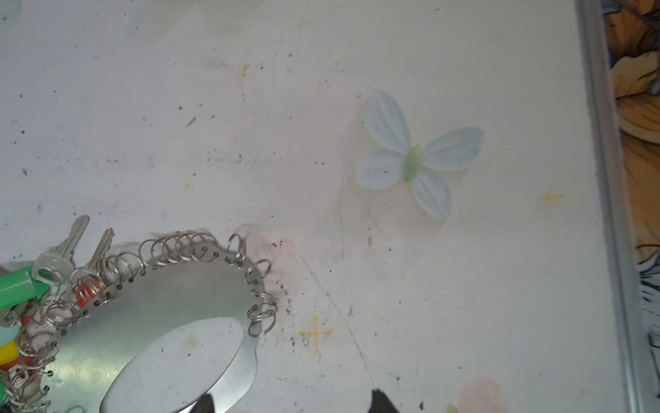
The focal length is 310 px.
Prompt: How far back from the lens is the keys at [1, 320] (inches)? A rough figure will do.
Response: 7 inches

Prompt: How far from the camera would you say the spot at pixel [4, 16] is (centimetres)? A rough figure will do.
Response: 24 centimetres

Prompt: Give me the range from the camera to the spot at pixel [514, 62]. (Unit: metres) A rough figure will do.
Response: 0.31 metres

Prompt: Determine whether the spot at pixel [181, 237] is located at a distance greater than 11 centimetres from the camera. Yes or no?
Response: Yes

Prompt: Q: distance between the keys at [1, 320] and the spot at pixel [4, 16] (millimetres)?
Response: 232 millimetres

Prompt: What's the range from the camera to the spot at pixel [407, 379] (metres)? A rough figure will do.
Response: 0.24 metres

